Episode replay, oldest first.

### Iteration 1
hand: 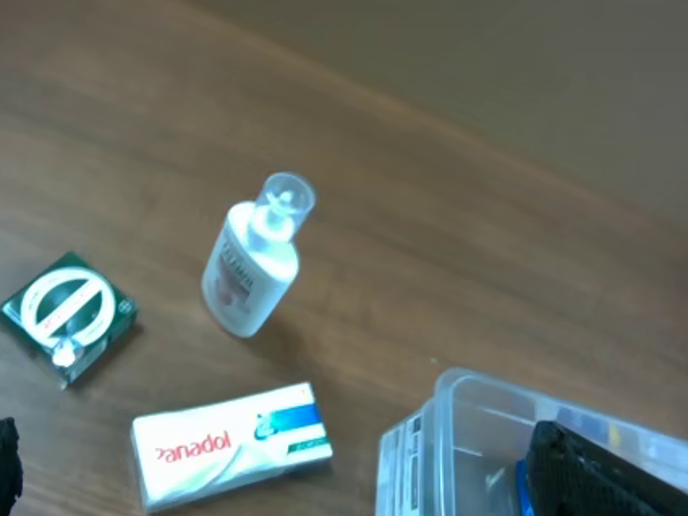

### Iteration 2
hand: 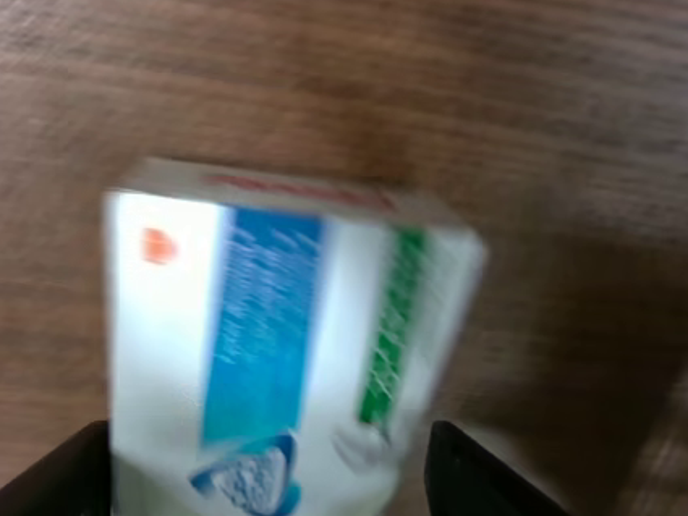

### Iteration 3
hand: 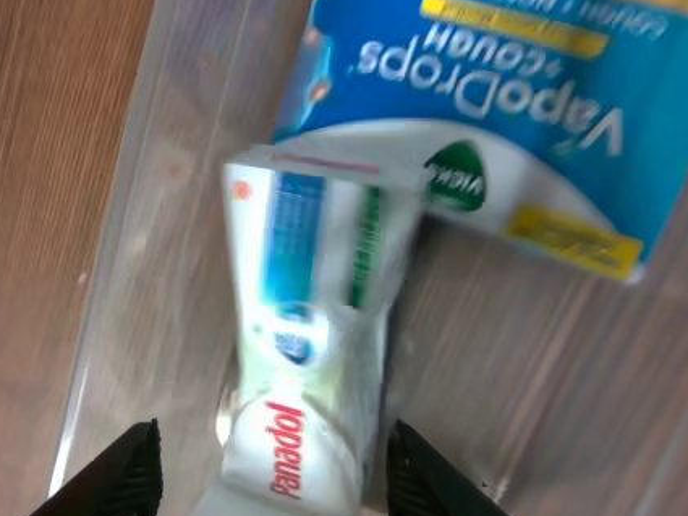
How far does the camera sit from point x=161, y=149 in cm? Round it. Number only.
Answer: 20
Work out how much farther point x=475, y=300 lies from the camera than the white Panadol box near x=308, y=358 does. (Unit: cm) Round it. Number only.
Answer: 5
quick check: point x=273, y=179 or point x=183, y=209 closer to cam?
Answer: point x=273, y=179
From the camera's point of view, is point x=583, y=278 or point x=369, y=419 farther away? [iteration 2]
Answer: point x=583, y=278
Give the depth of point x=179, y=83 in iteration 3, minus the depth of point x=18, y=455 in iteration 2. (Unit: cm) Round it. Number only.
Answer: 9
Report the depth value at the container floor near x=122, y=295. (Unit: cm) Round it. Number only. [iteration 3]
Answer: 21
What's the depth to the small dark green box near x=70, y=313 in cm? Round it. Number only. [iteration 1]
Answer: 31
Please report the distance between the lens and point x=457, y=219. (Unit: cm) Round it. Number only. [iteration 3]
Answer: 15
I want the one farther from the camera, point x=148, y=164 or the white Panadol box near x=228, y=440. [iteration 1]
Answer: point x=148, y=164
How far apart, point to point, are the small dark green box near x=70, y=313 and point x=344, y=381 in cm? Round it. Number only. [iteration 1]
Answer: 20
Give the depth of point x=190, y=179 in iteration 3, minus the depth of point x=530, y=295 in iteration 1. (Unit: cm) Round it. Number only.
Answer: -36
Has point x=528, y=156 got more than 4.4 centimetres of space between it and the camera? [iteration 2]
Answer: yes
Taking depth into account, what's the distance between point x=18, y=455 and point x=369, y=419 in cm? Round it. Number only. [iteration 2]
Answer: 8
